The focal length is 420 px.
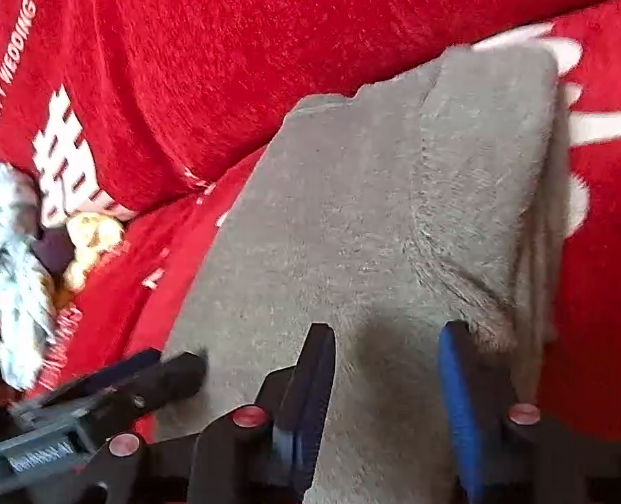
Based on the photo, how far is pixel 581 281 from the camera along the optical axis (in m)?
0.136

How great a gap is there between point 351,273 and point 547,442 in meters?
0.117

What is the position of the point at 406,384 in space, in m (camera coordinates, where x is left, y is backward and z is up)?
(-0.030, -0.128, -0.043)

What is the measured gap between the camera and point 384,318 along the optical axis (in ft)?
0.486

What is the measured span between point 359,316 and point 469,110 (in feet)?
0.342

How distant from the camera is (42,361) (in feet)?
2.402

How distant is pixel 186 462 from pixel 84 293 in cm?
74.4

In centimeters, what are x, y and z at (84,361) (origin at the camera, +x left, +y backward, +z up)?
(34.6, -55.6, -16.3)

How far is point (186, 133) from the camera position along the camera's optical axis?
48.9 cm

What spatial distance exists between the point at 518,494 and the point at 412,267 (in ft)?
0.325

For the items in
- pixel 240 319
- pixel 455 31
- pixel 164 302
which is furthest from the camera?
pixel 164 302

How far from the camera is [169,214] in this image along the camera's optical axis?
0.665 meters

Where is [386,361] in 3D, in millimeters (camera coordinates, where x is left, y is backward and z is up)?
(-25, -138, -37)

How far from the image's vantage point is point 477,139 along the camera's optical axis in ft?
0.522

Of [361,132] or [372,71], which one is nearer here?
[361,132]

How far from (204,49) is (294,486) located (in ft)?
1.306

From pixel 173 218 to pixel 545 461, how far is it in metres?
0.642

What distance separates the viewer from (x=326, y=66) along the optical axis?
35.0 centimetres

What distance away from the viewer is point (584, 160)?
0.537ft

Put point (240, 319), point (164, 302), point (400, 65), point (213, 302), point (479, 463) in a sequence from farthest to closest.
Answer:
point (164, 302), point (400, 65), point (213, 302), point (240, 319), point (479, 463)

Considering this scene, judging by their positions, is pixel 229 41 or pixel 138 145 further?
pixel 138 145

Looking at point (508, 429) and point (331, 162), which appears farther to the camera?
point (331, 162)

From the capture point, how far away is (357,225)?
189mm
